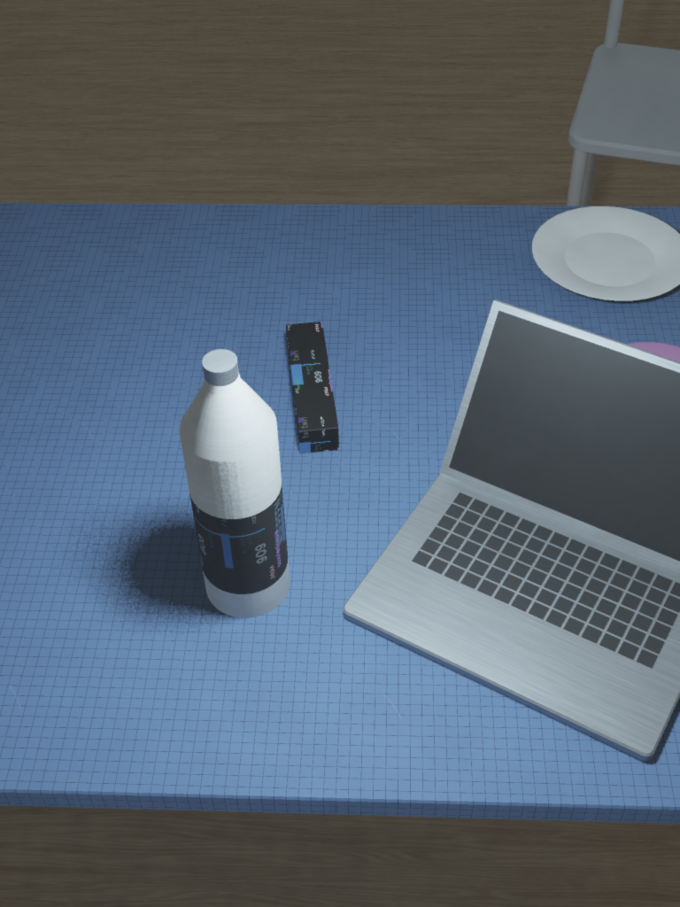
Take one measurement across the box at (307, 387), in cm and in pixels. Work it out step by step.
Physical span ≈ 4.7 cm
Edge pixels: (292, 389), (331, 384)
Apparent span = √((331 − 292)² + (389 − 384)²) = 39 px
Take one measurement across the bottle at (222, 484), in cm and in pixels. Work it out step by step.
Physical span ≈ 8.5 cm
Edge pixels: (189, 488), (280, 478)
Apparent span = √((280 − 189)² + (488 − 478)²) = 92 px
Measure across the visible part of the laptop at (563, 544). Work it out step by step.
Physical span ≈ 37.6 cm
Edge pixels: (494, 689), (654, 354)
Apparent span = √((654 − 494)² + (689 − 354)²) = 371 px
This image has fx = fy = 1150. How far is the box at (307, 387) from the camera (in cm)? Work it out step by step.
Depth = focal length × physical span ÷ apparent span = 1150 × 4.7 ÷ 39 = 138.6 cm
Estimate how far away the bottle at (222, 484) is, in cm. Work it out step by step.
Depth = focal length × physical span ÷ apparent span = 1150 × 8.5 ÷ 92 = 106.2 cm
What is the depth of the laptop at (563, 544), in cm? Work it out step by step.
Depth = focal length × physical span ÷ apparent span = 1150 × 37.6 ÷ 371 = 116.5 cm
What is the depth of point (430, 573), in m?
1.192
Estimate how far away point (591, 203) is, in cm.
276.0
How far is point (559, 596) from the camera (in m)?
1.168
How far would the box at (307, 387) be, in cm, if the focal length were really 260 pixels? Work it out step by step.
Depth = focal length × physical span ÷ apparent span = 260 × 4.7 ÷ 39 = 31.3 cm
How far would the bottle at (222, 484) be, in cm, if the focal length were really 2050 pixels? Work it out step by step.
Depth = focal length × physical span ÷ apparent span = 2050 × 8.5 ÷ 92 = 189.4 cm
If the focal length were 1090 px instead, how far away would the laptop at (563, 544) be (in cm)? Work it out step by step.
Depth = focal length × physical span ÷ apparent span = 1090 × 37.6 ÷ 371 = 110.5 cm
